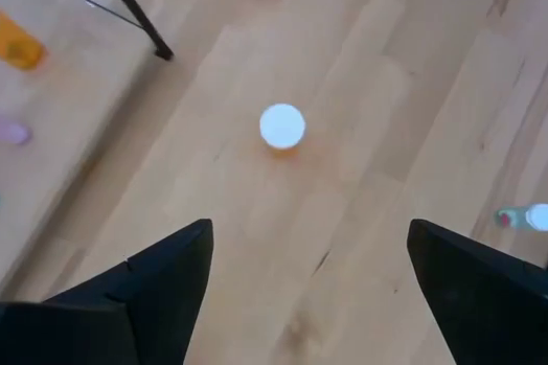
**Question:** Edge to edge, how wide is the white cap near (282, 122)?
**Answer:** ~43mm

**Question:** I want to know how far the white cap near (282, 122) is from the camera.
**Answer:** ~334mm

